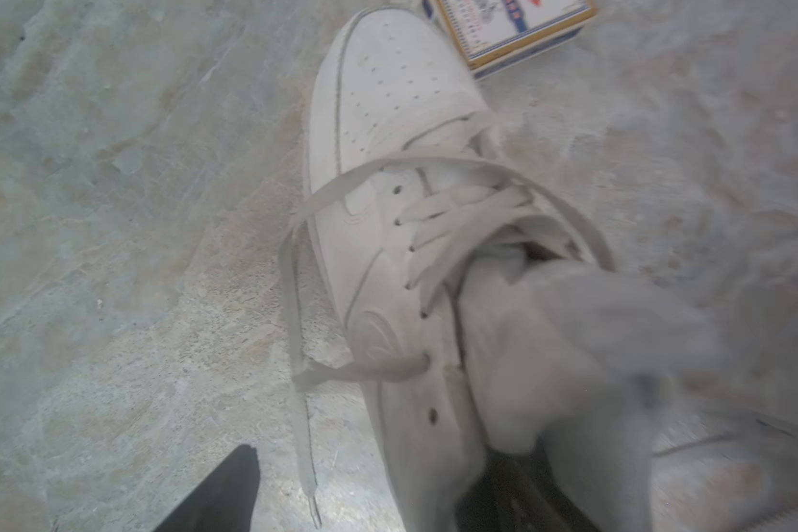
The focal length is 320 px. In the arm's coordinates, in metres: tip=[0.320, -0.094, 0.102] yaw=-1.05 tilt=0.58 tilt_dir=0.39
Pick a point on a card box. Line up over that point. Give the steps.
Card box: at (509, 12)
Spot straight below the gripper: (364, 385)
Offset right in the image ≈ 0.081 m
Offset up in the image ≈ 0.196 m
Image right, in the arm's axes = (cos(yaw), sin(yaw)) = (cos(-1.05), sin(-1.05)) = (0.498, -0.867)
Image up, in the arm's axes = (-sin(yaw), cos(yaw)) = (0.867, 0.498)
Move = offset right × image right + offset up × image up = 0.081 × (0.498, -0.867) + 0.196 × (0.867, 0.498) = (0.210, 0.027) m
New position = tip + move = (0.320, -0.094) + (0.210, 0.027) = (0.530, -0.067) m
Length of the move = √(0.210² + 0.027²) = 0.212 m
Lined up before the move (within 0.02 m)? 0.212 ≥ 0.02, so no
